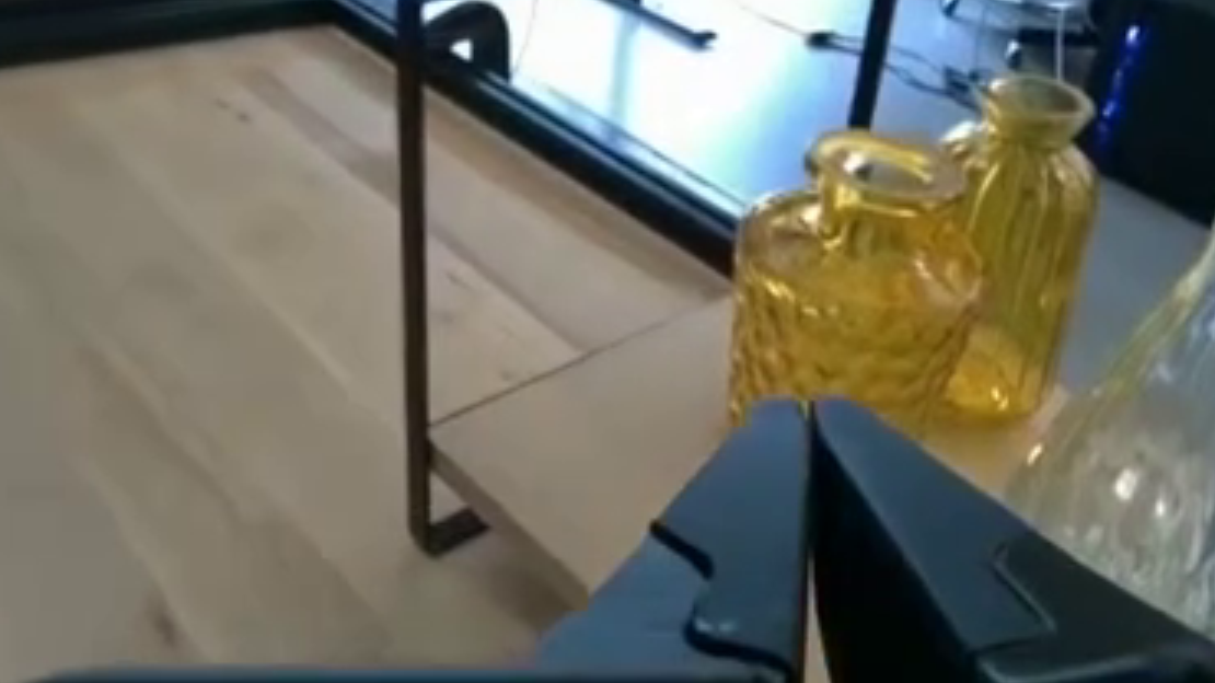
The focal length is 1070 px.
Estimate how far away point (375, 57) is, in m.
0.691
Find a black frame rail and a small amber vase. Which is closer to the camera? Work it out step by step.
Black frame rail: pixel (471, 80), depth ≈ 63.8 cm
Small amber vase: pixel (858, 261), depth ≈ 29.0 cm
Depths: 29.0 < 63.8
Answer: small amber vase
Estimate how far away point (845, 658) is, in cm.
8.9
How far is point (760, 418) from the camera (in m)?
0.098
